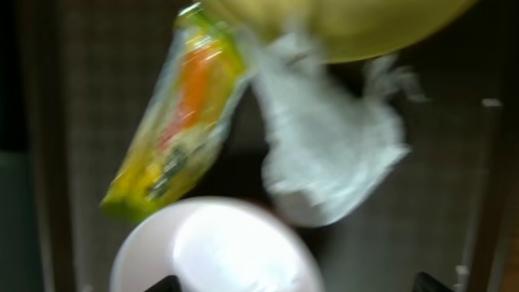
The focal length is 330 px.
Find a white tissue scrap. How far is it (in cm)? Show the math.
Location: (335, 133)
Opposite edges: (320, 50), (343, 215)
Span in pixels = √((343 − 320)² + (215 − 50)²) = 167 px
Real span ≈ 9.6 cm
Distance from the camera = focal length × real span ÷ span in pixels = 330 × 9.6 ÷ 167 = 19.0 cm
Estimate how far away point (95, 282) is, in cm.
24.3
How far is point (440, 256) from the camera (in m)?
0.21
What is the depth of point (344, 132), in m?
0.17
